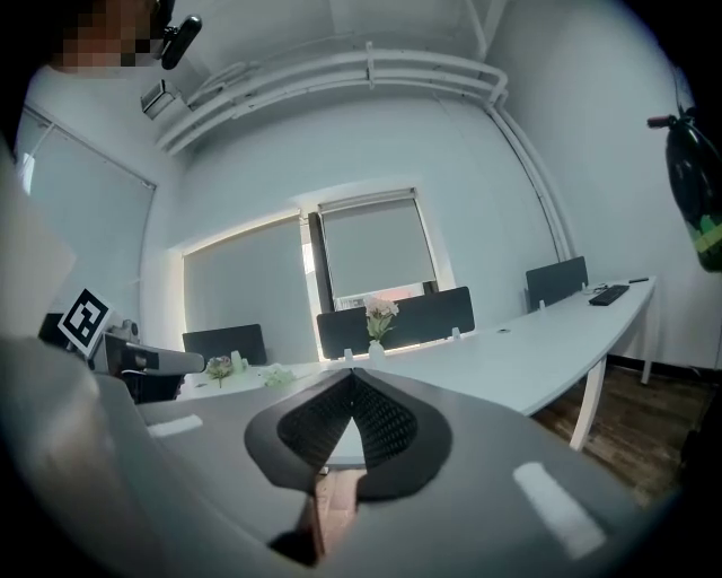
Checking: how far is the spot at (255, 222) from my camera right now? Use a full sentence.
Measured from the camera, the spot at (255, 222) is 1103 millimeters away.
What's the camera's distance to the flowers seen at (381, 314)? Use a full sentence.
The flowers seen at (381, 314) sit 609 millimeters from the camera.
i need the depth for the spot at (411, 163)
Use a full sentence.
The distance between the camera and the spot at (411, 163) comes out to 956 millimeters.
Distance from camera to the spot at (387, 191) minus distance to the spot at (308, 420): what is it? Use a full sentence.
Along the optical axis, the spot at (387, 191) is offset behind the spot at (308, 420) by 1041 millimeters.
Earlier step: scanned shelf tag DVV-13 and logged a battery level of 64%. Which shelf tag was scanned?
Shelf tag DVV-13
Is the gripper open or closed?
The gripper is closed, with its fingertips touching.
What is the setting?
An office with white desks
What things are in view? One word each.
Flowers, vase, desk, keyboard, dividers, blinds, pipes, gripper, marker
